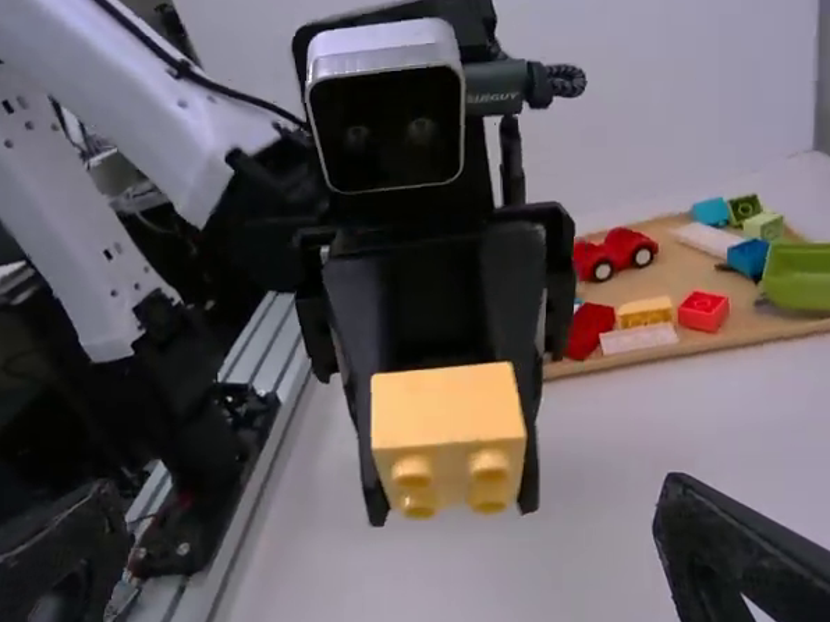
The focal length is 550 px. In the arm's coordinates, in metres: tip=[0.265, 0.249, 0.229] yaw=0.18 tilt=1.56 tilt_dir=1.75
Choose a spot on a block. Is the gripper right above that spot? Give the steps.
Block: at (450, 420)
Spot straight below the gripper: below the image
Gap right in the image ≈ 0.012 m
Gap up in the image ≈ 0.022 m
Image right, in the arm's axes = (cos(yaw), sin(yaw)) = (cos(0.18), sin(0.18)) = (0.984, 0.179)
Image up, in the arm's axes = (-sin(yaw), cos(yaw)) = (-0.179, 0.984)
Move = gap right × image right + gap up × image up = 0.012 × (0.984, 0.179) + 0.022 × (-0.179, 0.984) = (0.008, 0.024) m
New position = tip + move = (0.265, 0.249) + (0.008, 0.024) = (0.273, 0.273) m
Length of the move = √(0.008² + 0.024²) = 0.025 m
Lined up (within 0.02 m)? 0.025 ≥ 0.02, so no
